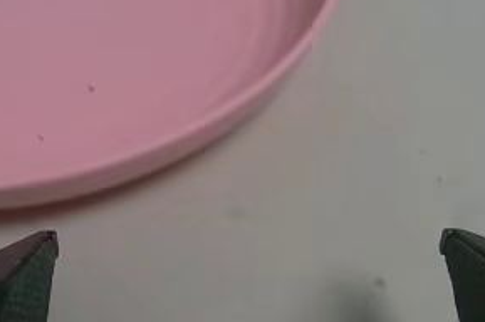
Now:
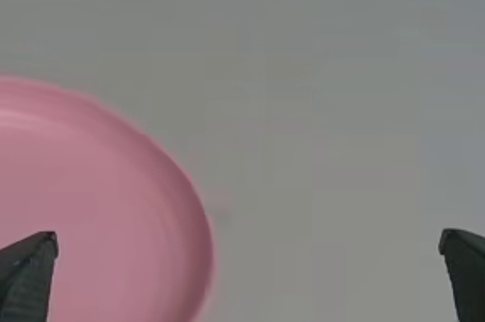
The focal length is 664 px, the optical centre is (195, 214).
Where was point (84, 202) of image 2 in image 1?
out of view
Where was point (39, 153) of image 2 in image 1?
out of view
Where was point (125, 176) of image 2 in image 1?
out of view
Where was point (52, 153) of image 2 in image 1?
out of view
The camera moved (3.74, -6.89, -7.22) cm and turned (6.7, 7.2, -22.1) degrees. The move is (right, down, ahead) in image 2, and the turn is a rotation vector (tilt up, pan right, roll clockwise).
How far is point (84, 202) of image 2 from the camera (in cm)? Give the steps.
Match in image 1: out of view, so can't triangulate
Estimated depth ~ 33.0 cm
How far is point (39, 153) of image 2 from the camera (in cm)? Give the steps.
Match in image 1: out of view, so can't triangulate
Estimated depth ~ 34.1 cm
